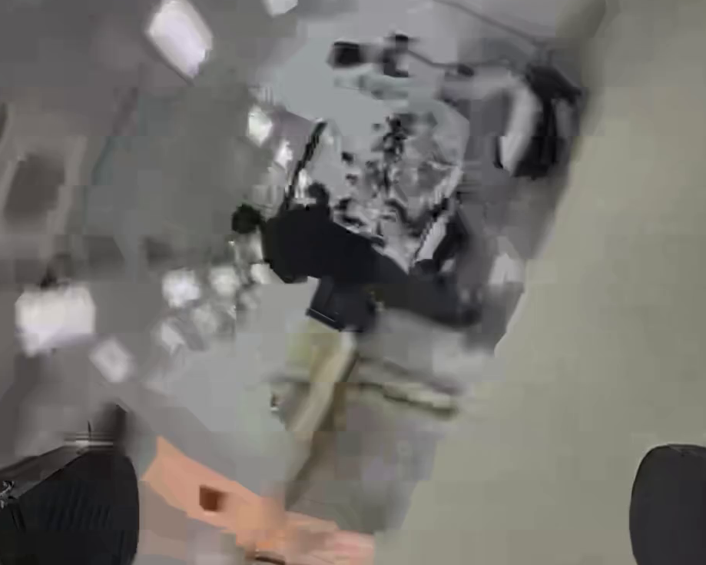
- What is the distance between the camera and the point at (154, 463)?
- Somewhere near 6919 millimeters.
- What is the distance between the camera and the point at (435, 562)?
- Somewhere near 790 millimeters.
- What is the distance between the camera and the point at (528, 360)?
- Somewhere near 876 millimeters.
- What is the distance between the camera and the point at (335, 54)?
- Somewhere near 2467 millimeters.
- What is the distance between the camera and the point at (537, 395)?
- Somewhere near 770 millimeters.
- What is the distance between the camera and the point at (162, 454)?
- Somewhere near 6872 millimeters.
